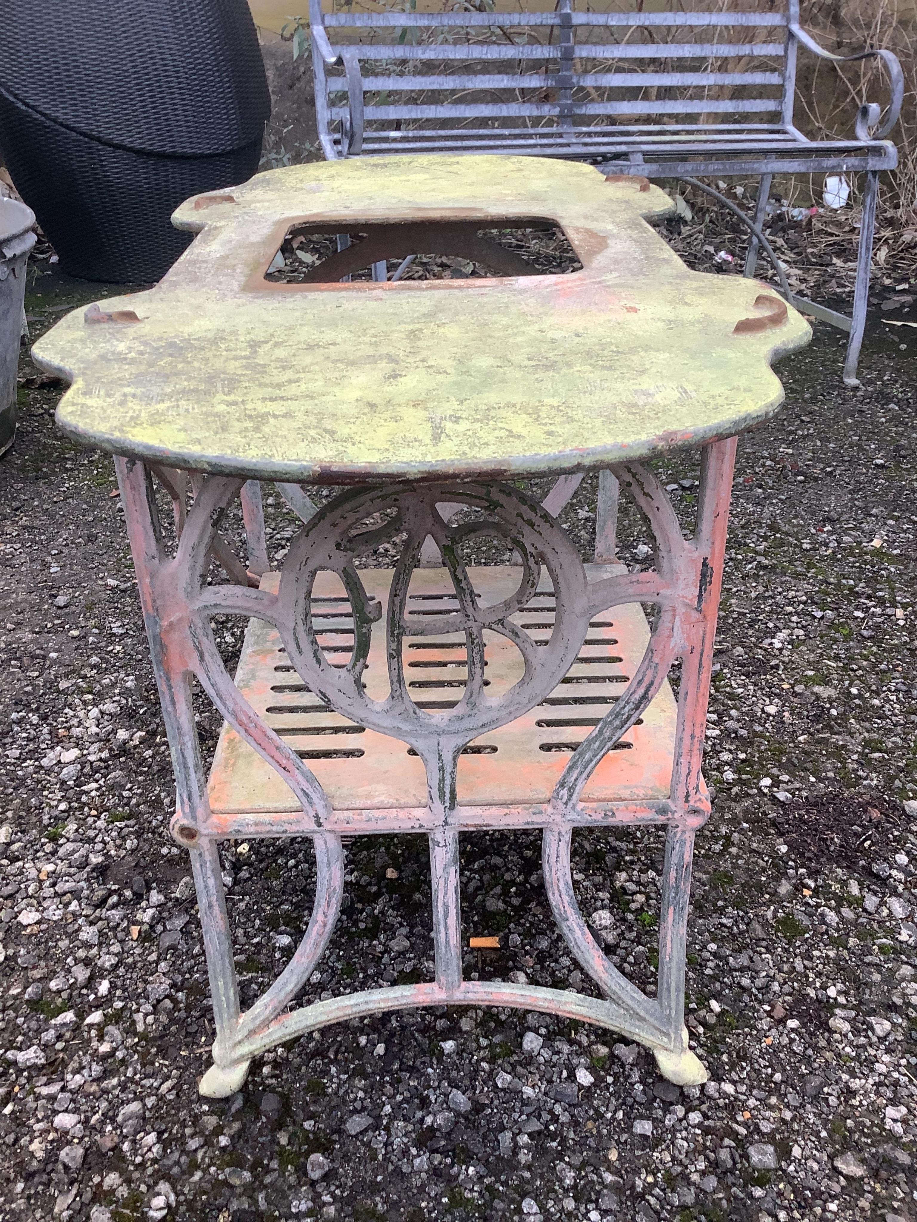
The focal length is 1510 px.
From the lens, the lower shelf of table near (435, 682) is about 66.6 inches away.
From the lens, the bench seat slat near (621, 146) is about 112.4 inches away.
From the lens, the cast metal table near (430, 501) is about 51.6 inches away.
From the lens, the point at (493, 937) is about 68.4 inches away.
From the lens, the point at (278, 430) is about 47.5 inches away.
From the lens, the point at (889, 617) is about 90.7 inches away.
